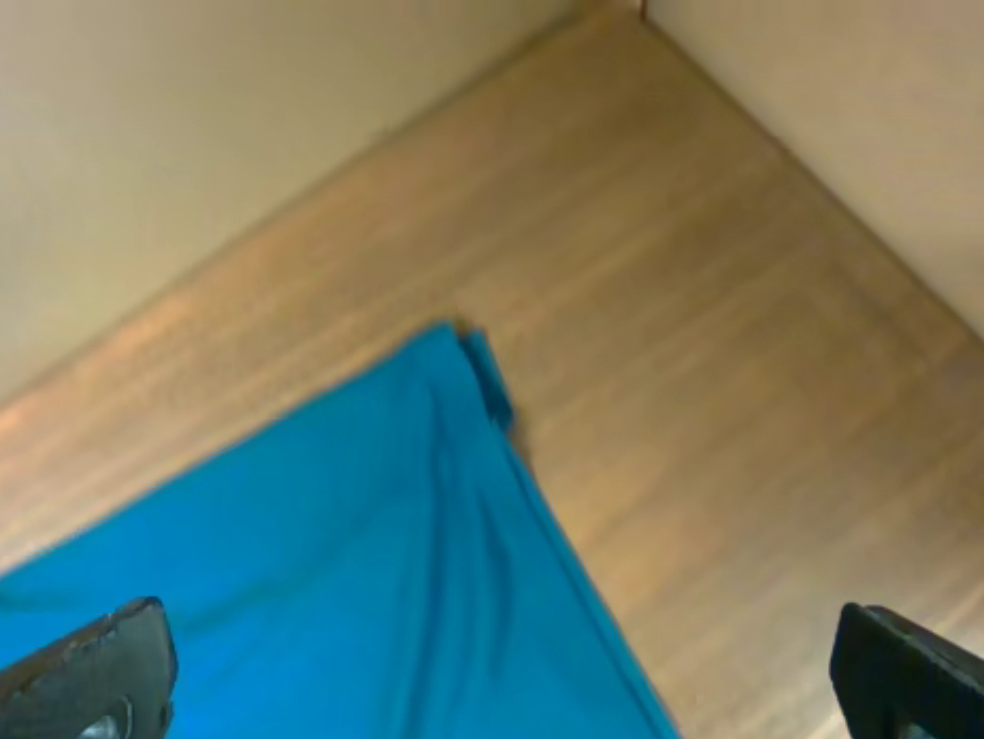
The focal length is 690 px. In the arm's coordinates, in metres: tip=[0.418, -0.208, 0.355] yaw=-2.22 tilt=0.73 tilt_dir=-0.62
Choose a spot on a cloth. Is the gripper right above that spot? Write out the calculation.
Cloth: pixel (399, 637)
Spot straight below the gripper: (537, 603)
Error right in the picture ≈ -0.089 m
Error up in the picture ≈ -0.022 m
Picture right, in the arm's axes = (cos(yaw), sin(yaw)) = (cos(-2.22), sin(-2.22)) = (-0.605, -0.797)
Picture up, in the arm's axes = (-sin(yaw), cos(yaw)) = (0.797, -0.605)
Move = error right × picture right + error up × picture up = -0.089 × (-0.605, -0.797) + (-0.022) × (0.797, -0.605) = (0.036, 0.084) m
Target = tip + move = (0.418, -0.208) + (0.036, 0.084) = (0.454, -0.124) m
Distance to move = √(0.036² + 0.084²) = 0.091 m
Lined up (within 0.02 m)? 0.091 ≥ 0.02, so no
